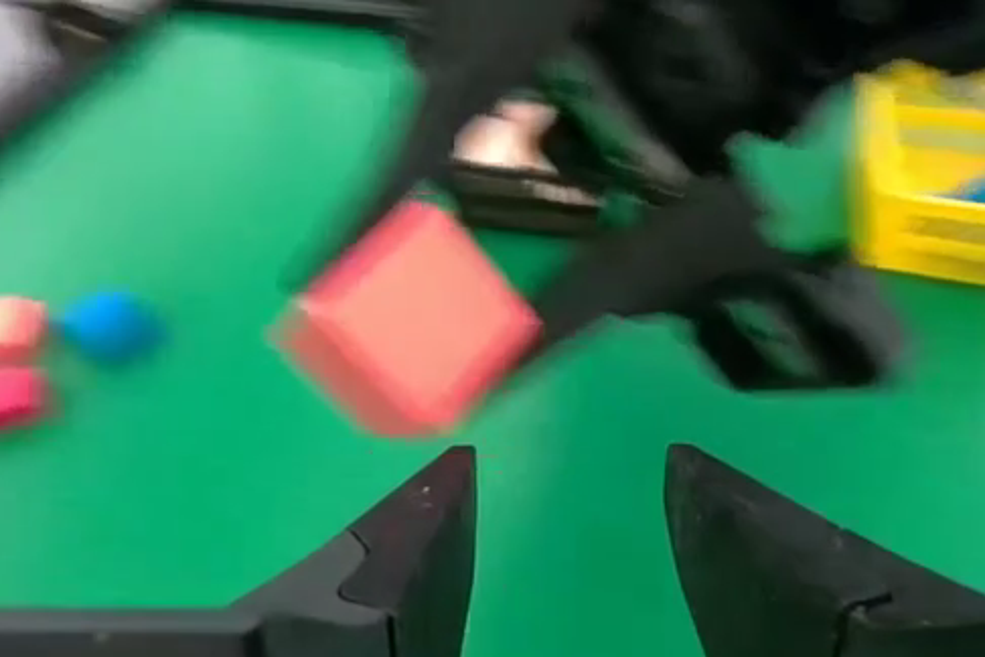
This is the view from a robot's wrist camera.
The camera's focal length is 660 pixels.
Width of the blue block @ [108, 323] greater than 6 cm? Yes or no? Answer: no
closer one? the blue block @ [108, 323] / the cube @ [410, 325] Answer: The cube is closer to the camera.
